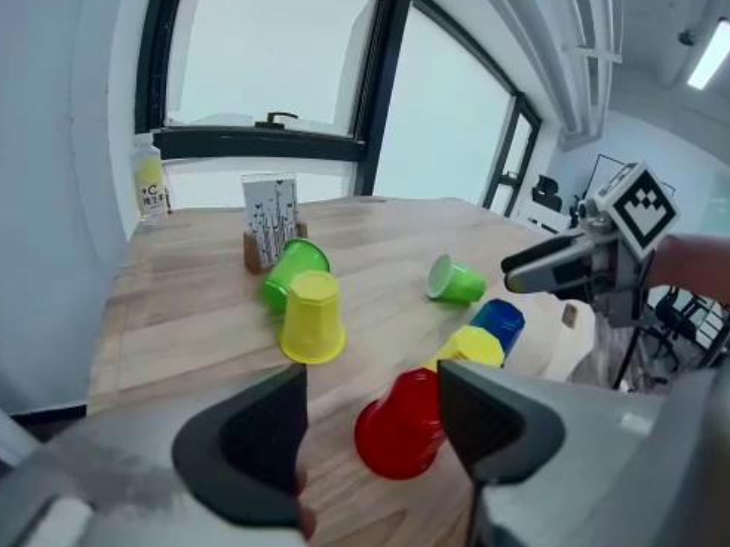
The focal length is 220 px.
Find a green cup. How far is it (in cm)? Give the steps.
Location: (303, 257)
Edge pixels: (263, 297), (318, 248)
Size in pixels = √((318 - 263)² + (297 - 248)²) = 74 px
Physical size ≈ 9.2 cm
Distance = focal length × physical size / size in pixels = 220 × 9.2 / 74 = 27.4 cm
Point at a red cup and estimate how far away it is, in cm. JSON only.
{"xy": [398, 433], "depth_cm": 11.7}
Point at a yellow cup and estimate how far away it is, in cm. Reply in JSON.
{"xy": [312, 332], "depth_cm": 20.2}
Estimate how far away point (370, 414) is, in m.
0.159
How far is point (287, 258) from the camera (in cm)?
27.4
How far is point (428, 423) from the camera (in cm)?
10.9
